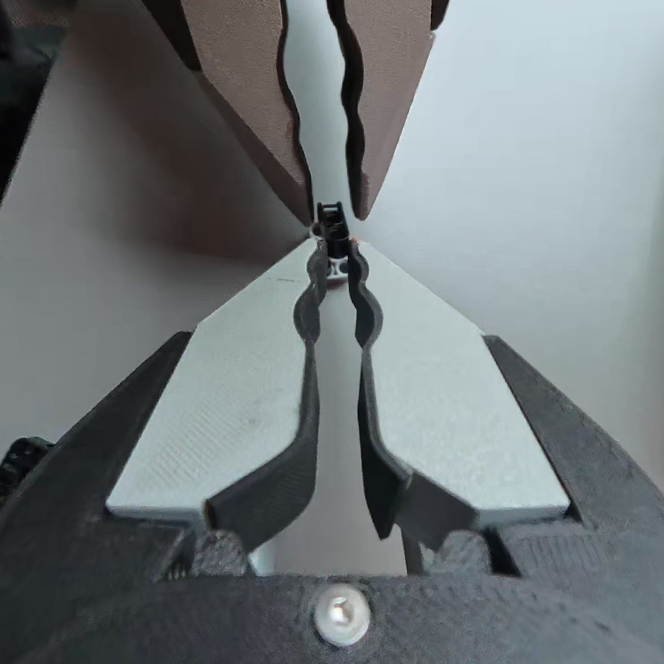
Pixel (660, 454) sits 183 mm from the camera.
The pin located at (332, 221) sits 147 mm from the camera.
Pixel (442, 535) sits 71 mm from the camera.
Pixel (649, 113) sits 204 mm from the camera.
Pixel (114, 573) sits 60 mm from the camera.
